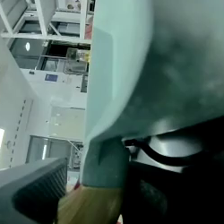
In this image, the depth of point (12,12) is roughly 3ft.
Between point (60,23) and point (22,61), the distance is 8ft.
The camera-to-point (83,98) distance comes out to 15ft.
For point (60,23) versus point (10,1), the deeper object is point (60,23).
